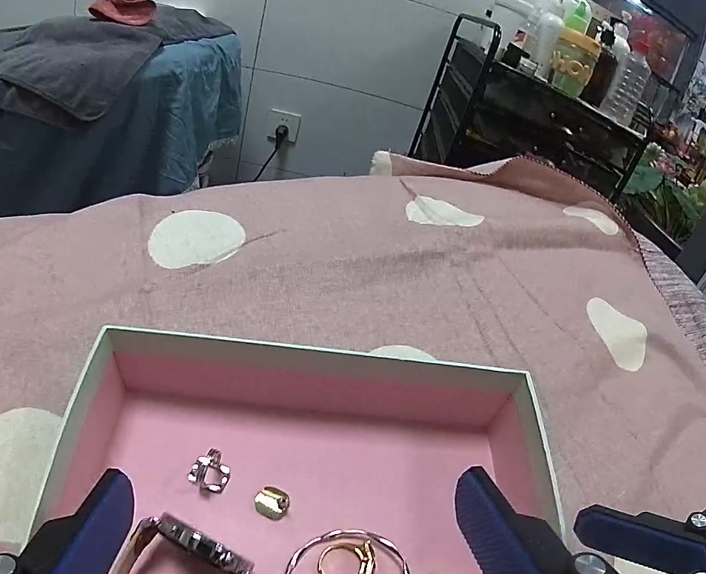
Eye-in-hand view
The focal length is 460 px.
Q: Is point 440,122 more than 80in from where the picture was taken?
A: No.
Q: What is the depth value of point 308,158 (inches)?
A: 52.7in.
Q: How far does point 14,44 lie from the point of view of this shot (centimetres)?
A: 54.6cm.
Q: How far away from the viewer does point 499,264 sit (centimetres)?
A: 34.7cm.
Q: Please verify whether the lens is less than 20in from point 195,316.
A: Yes.
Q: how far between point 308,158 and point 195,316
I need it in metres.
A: 1.166m.
